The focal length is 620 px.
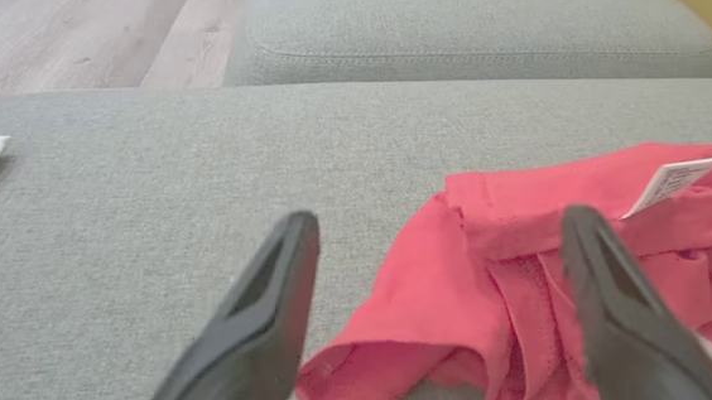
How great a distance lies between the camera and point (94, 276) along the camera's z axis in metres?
0.284

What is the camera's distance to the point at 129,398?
9.15 inches

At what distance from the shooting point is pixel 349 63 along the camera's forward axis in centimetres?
60.4

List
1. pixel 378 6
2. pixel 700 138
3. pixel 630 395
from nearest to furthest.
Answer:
1. pixel 630 395
2. pixel 700 138
3. pixel 378 6

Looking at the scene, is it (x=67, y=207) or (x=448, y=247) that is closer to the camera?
(x=448, y=247)

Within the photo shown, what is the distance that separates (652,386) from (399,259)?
0.195 meters

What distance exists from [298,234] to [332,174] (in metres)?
0.243

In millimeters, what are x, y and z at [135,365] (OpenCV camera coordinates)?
(-81, 62, 244)

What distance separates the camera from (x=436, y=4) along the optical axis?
65.1 cm

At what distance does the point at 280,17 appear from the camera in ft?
2.153

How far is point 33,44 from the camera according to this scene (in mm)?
1487

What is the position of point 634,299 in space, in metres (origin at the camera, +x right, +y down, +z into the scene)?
(0.038, 0.014, 0.082)

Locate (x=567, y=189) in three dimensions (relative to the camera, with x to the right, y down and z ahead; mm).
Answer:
(86, -4, 242)

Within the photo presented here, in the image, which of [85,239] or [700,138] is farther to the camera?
[700,138]

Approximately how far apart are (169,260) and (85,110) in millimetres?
198

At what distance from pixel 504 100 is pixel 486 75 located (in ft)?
0.663

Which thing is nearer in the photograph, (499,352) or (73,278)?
(499,352)

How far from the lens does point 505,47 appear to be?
2.006ft

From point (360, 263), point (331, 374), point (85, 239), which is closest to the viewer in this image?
point (331, 374)

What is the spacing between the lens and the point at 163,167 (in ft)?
1.176

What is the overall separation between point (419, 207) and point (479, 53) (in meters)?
0.346

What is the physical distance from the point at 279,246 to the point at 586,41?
23.70 inches

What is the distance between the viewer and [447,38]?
615 mm
